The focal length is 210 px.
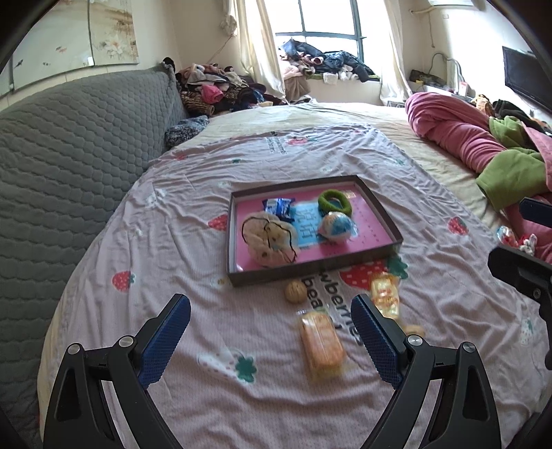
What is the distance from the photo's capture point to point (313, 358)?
214mm

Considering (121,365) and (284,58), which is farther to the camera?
(284,58)

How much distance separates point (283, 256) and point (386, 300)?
0.17 meters

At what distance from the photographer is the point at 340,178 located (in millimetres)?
481

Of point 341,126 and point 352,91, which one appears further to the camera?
point 352,91

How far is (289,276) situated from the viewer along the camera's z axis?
0.33 meters

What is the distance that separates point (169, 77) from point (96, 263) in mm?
1559

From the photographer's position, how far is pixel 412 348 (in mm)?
62

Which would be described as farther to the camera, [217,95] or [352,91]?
[352,91]

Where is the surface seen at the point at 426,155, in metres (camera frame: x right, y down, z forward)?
(0.588, -0.311, 0.612)

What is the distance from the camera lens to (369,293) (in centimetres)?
29.1

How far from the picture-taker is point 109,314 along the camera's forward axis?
28.9 centimetres

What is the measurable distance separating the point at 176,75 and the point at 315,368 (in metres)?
2.29

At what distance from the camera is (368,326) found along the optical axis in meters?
0.09

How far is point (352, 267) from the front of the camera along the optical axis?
337 millimetres

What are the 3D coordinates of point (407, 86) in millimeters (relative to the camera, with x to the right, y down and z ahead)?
(1688, -1880, 1768)

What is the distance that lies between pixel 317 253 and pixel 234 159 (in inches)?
18.34
